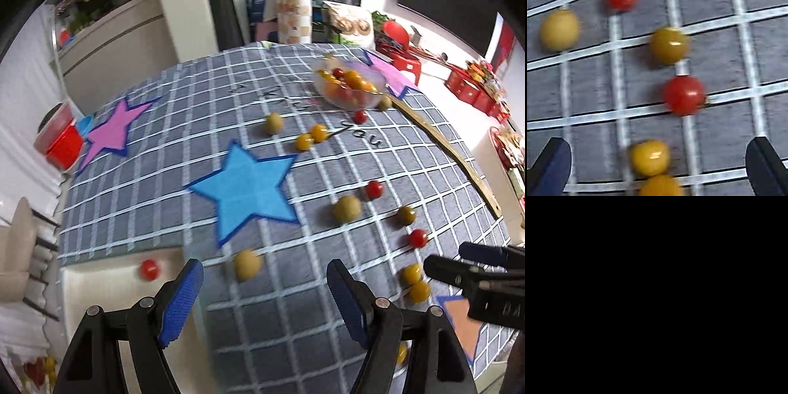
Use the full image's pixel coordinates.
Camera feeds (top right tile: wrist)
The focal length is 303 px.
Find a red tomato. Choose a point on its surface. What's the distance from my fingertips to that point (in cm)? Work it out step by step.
Where the fingertips would meet: pixel (660, 148), depth ≈ 12.9 cm
Red tomato: pixel (683, 94), depth ≈ 15.3 cm
Forward = object depth - fingertip depth = 15.3 - 12.9 = 2.4 cm
Right of the fingertips ≈ 1.2 cm
Down from the fingertips ≈ -2.2 cm
Total distance = sqrt(forward^2 + right^2 + down^2) = sqrt(2.4^2 + 1.2^2 + (-2.2)^2) = 3.5 cm
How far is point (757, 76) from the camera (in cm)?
16.1
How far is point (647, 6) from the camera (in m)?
0.188
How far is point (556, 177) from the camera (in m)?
0.094
